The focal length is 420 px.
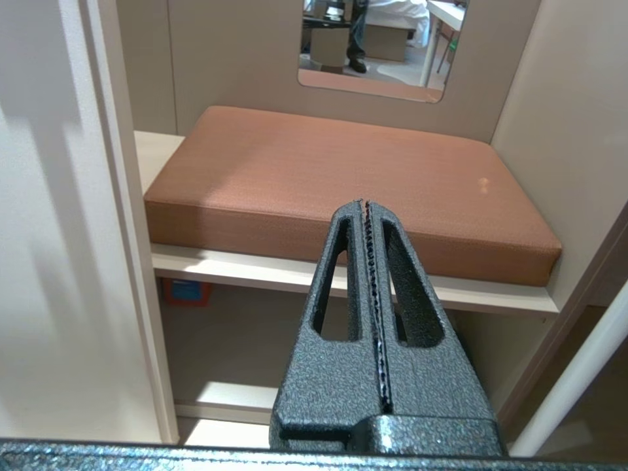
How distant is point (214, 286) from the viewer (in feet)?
3.515

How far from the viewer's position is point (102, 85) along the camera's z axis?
40.3 cm

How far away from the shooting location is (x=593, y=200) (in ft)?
1.952

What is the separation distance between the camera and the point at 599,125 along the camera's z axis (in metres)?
0.601

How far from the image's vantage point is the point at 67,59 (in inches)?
15.12

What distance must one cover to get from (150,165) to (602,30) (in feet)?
2.722

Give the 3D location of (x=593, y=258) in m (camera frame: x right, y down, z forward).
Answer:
(0.396, 0.032, 0.583)

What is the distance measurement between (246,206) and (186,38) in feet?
1.604

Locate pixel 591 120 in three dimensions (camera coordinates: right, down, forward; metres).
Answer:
(0.417, -0.174, 0.620)

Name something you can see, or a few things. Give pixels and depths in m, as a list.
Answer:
- white table leg (615, 326): 0.568 m

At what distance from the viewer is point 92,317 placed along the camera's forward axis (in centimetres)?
56.9

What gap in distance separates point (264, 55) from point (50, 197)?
591 millimetres

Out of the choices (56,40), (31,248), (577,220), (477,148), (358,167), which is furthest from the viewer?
(477,148)

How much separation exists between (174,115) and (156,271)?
19.78 inches

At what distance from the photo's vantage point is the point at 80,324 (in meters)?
0.577

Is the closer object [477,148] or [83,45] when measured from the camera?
[83,45]

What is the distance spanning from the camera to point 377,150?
84.9 cm

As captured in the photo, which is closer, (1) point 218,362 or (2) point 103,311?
(2) point 103,311
